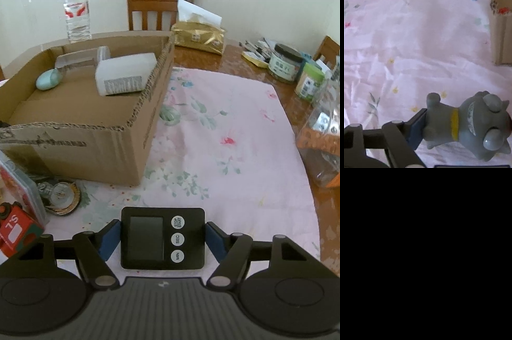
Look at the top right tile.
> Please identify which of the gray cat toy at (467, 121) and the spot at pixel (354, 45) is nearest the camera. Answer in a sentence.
Out of the gray cat toy at (467, 121) and the spot at pixel (354, 45), closest to the camera is the gray cat toy at (467, 121).
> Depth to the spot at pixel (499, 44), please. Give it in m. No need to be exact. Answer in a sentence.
The camera sees the spot at pixel (499, 44) at a depth of 0.18 meters.
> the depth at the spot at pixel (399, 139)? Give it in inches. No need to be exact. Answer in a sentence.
Measured from the camera, the spot at pixel (399, 139) is 3 inches away.
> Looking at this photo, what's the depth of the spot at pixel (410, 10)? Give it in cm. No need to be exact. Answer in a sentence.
Measured from the camera, the spot at pixel (410, 10) is 28 centimeters away.
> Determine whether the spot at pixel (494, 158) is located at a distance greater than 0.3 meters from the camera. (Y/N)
N
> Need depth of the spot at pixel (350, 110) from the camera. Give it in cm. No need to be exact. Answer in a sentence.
The distance between the lens and the spot at pixel (350, 110) is 22 centimeters.
